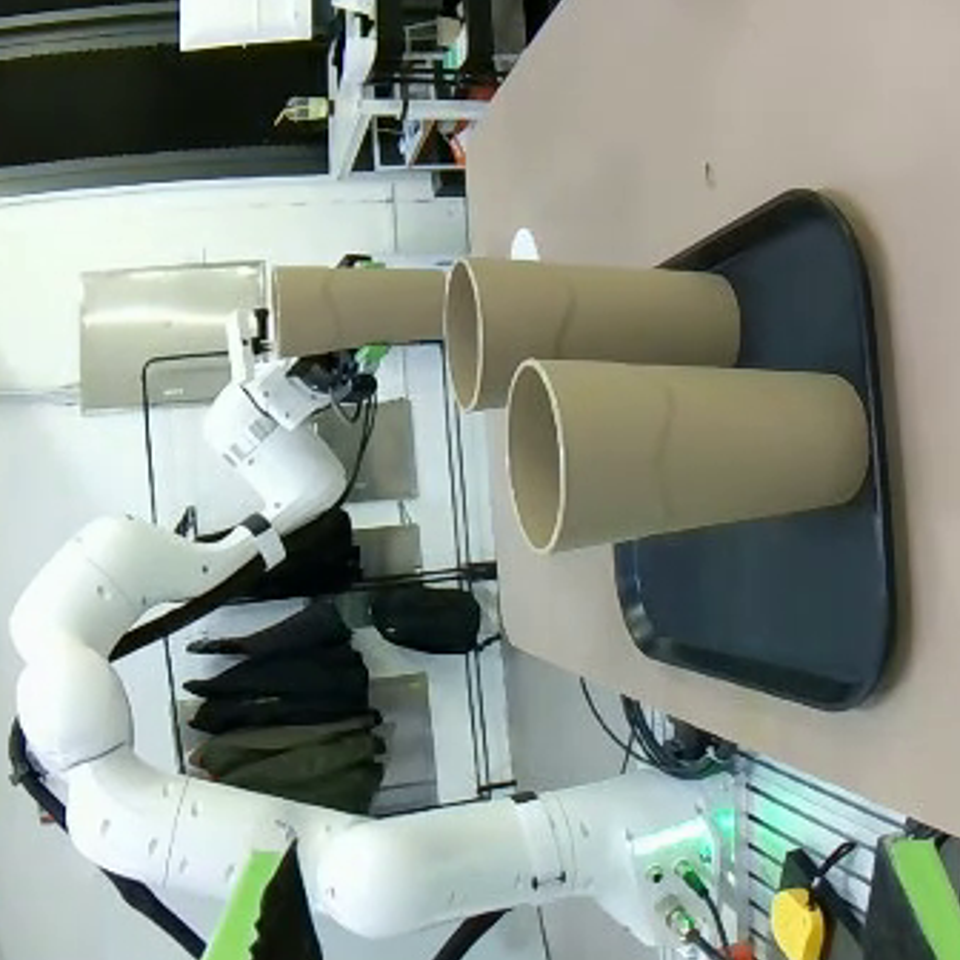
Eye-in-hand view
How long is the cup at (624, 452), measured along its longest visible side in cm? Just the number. 17.3
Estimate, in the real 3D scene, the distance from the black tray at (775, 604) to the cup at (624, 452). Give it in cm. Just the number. 19.6
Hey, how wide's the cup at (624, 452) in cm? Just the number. 7.0
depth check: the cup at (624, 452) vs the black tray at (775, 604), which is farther black tray
